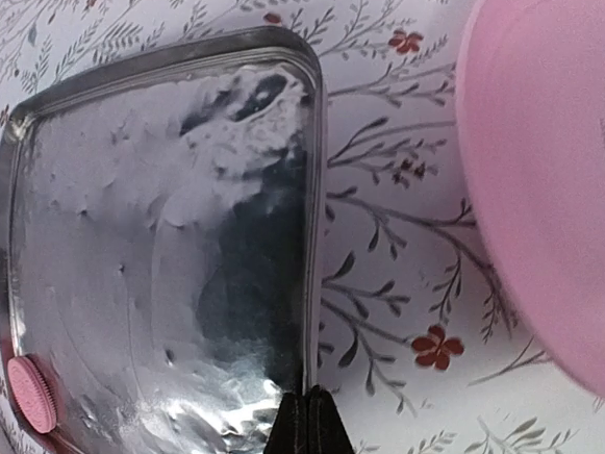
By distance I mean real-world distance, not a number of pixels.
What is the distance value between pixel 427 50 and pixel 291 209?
3.69 inches

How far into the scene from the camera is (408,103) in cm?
13.2

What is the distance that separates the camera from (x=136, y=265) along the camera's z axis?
0.119m

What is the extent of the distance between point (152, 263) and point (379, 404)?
0.327 ft

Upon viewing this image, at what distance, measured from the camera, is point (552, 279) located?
4.07 inches

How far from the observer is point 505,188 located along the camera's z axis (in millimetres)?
107

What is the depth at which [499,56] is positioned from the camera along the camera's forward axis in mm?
108

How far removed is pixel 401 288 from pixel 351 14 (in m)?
0.122

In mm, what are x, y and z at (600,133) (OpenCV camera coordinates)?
(124, -38, 108)

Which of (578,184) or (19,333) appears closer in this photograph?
(578,184)

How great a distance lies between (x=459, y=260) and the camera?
123 mm

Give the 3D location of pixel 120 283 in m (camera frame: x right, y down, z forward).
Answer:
(-0.068, 0.021, 0.120)

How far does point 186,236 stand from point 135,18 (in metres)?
0.152

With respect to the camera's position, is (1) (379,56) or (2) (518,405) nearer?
(2) (518,405)

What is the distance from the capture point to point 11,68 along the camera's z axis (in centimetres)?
20.0

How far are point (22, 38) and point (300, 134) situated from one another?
0.931 feet

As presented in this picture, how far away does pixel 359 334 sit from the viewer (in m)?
0.128

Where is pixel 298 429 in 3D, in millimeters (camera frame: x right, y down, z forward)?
(-1, 47, 74)

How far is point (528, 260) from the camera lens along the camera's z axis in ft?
0.336

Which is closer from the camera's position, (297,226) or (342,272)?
(297,226)

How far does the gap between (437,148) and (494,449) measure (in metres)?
0.126
